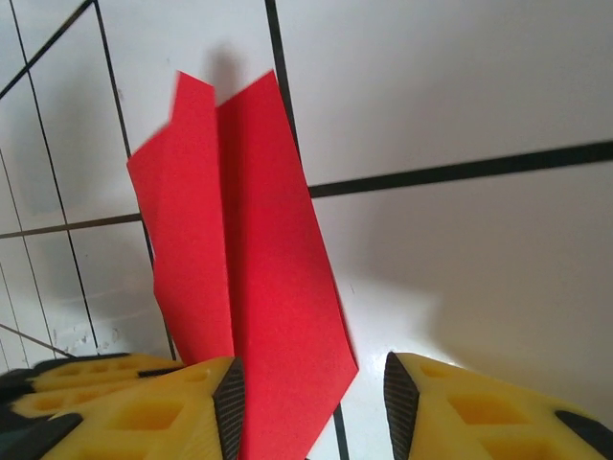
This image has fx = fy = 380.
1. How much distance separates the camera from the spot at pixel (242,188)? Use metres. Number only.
0.130
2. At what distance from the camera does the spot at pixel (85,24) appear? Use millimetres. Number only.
177
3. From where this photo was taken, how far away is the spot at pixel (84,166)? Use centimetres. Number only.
20.8
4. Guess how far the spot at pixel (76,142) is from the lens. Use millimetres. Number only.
209
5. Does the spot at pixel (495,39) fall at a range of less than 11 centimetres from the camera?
Yes.
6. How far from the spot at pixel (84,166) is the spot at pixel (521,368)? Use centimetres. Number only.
22.2
